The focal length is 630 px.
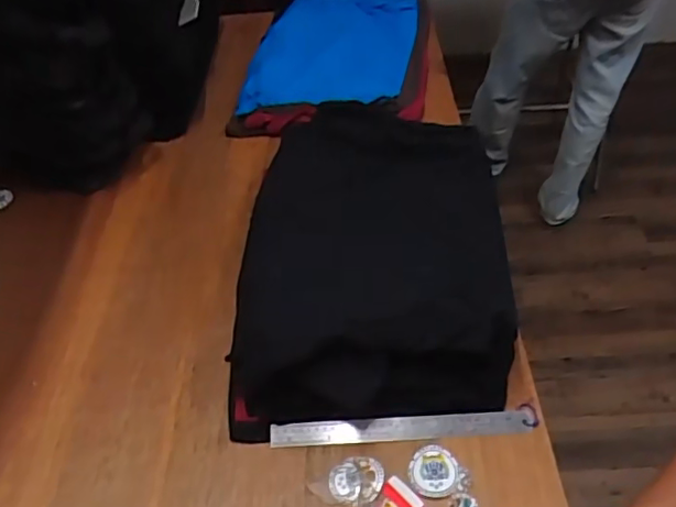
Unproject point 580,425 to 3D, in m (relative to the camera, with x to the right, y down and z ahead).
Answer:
(0.638, 0.451, 1.600)

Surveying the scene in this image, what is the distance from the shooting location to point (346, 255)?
897 millimetres

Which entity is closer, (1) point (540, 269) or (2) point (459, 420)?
(2) point (459, 420)

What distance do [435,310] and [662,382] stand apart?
1261 millimetres

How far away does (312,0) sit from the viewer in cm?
149.8

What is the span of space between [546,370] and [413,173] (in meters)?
0.961

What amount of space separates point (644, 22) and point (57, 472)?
1.769 meters

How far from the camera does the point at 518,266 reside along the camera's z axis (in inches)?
79.21

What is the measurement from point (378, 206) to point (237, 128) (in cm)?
40.7

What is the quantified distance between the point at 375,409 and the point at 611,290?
141.1cm

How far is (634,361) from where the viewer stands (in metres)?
1.741

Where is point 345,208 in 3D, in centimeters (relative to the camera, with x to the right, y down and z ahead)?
(1.3, -6.9, 97.9)

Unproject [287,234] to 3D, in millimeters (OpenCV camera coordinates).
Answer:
(-72, -27, 933)

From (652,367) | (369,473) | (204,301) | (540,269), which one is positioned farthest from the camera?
(540,269)

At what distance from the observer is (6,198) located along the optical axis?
3.799 feet

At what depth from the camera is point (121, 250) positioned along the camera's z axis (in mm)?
1021

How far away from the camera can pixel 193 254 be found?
101.4cm

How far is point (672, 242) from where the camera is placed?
2069 mm

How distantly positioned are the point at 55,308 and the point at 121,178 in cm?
31.7

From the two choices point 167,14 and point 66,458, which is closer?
point 66,458

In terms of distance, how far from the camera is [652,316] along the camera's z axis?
1.841m

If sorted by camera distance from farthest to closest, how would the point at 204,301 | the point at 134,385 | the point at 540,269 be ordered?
the point at 540,269, the point at 204,301, the point at 134,385

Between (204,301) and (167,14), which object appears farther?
(167,14)
